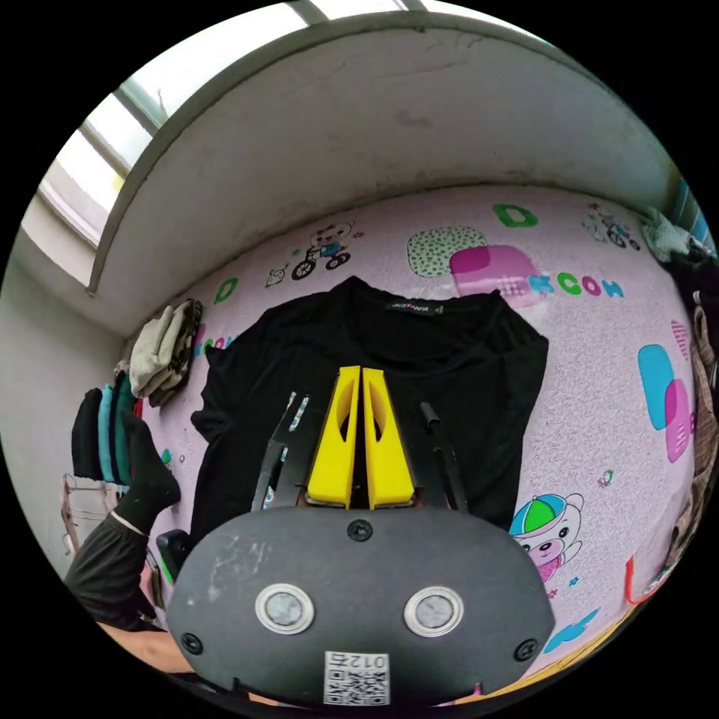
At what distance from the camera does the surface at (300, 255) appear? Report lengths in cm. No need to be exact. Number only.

37

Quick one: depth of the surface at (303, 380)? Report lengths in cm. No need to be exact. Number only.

26

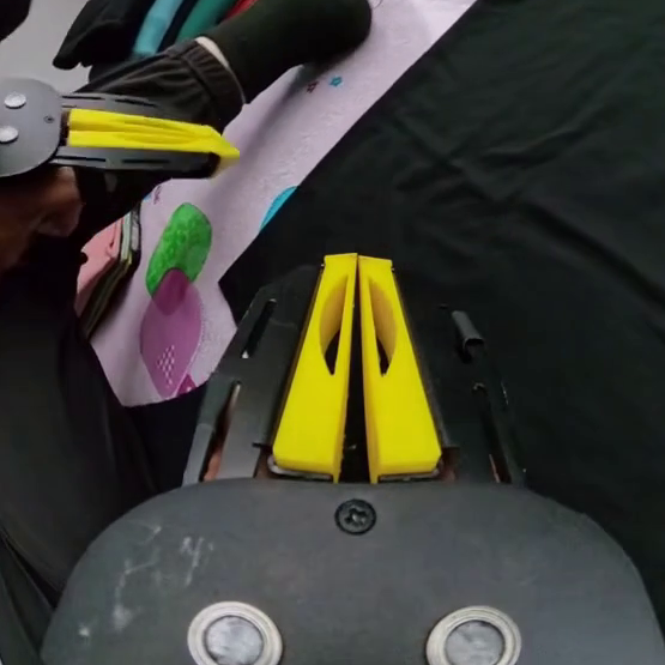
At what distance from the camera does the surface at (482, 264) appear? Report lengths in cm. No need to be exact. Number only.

15

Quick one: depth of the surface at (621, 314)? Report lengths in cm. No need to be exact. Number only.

11

